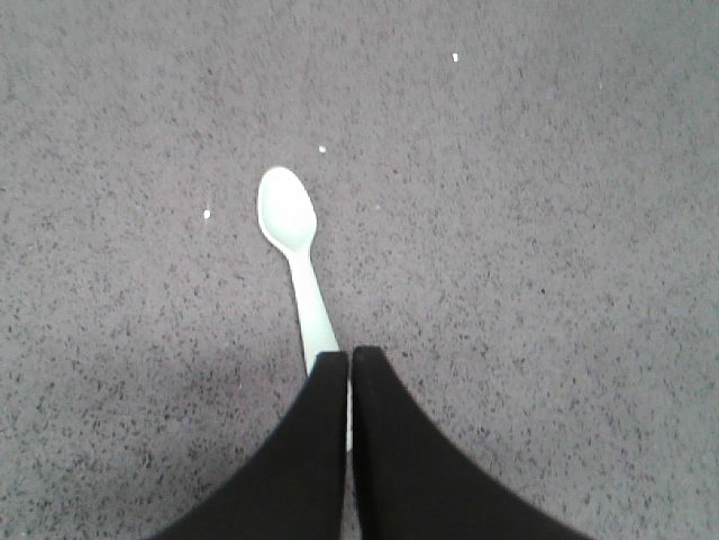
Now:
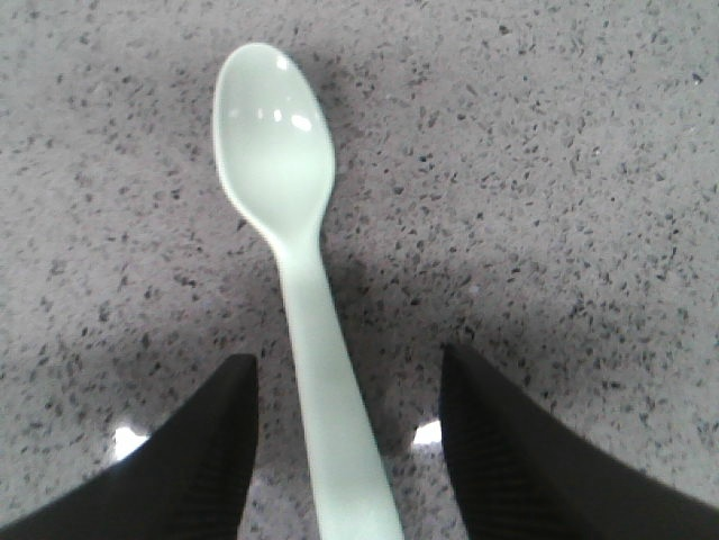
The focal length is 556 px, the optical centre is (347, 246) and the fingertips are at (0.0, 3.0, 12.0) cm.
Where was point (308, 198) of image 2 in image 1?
[304, 235]
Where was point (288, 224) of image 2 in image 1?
[293, 246]
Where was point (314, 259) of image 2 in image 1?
[307, 261]
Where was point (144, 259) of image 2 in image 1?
[218, 265]
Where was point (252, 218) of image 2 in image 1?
[276, 242]
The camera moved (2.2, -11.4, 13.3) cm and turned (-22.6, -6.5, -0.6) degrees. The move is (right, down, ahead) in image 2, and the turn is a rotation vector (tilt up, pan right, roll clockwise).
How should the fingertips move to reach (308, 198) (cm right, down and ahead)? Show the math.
Match in image 1: (304, 235)
Lens distortion: small
With the camera's turn undone = (304, 235) rotated by (22.6, 6.5, 0.6) degrees = (368, 1)
Parallax in y = 1 - 198 = -197 px
Pixels from centre = 1 - 246 = -245 px
Depth = (focal length * move down - pixels from centre * move ahead) / parallax = (556 * (-11.4) - (-245) * 13.3) / (-197) = (-6338.4 - (-3258.5)) / (-197) = -3079.9 / (-197) = 15.6 cm
Right of the camera = (x - centre x) * depth / focal length = (308 - 347) * 15.6 / 556 = -1.1 cm
Down from the camera = (y - centre y) * depth / focal length = (198 - 246) * 15.6 / 556 = -1.3 cm
Offset = (right, down, depth) - fingertips = (-1.1, -1.3, 15.6) - (0.0, 3.0, 12.0) = (-1.1, -4.3, 3.6) cm
Between the fingers? no
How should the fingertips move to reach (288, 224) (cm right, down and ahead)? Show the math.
Match in image 1: (293, 246)
Lens distortion: small
With the camera's turn undone = (293, 246) rotated by (22.6, 6.5, 0.6) degrees = (356, 15)
Parallax in y = 15 - 224 = -209 px
Pixels from centre = 15 - 246 = -231 px
Depth = (focal length * move down - pixels from centre * move ahead) / parallax = (556 * (-11.4) - (-231) * 13.3) / (-209) = (-6338.4 - (-3072.3)) / (-209) = -3266.1 / (-209) = 15.6 cm
Right of the camera = (x - centre x) * depth / focal length = (288 - 347) * 15.6 / 556 = -1.7 cm
Down from the camera = (y - centre y) * depth / focal length = (224 - 246) * 15.6 / 556 = -0.6 cm
Offset = (right, down, depth) - fingertips = (-1.7, -0.6, 15.6) - (0.0, 3.0, 12.0) = (-1.7, -3.6, 3.6) cm
Between the fingers? no
